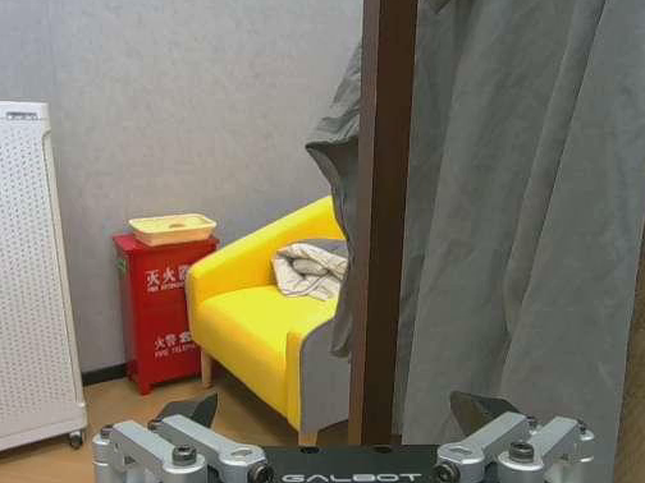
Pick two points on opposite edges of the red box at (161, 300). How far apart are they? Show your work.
True span ~ 53.4 cm
Opposite edges: (158, 383), (164, 245)
Span in pixels = sqrt((164 - 158)**2 + (383 - 245)**2) = 138 px
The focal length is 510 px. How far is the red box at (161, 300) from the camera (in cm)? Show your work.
Distance = focal length * true span / span in pixels = 510 * 53.4 / 138 = 197.3 cm
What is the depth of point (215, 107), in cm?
201.1
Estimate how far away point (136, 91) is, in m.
1.833
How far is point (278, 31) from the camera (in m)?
2.073
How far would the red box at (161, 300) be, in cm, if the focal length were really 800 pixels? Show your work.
Distance = focal length * true span / span in pixels = 800 * 53.4 / 138 = 309.6 cm
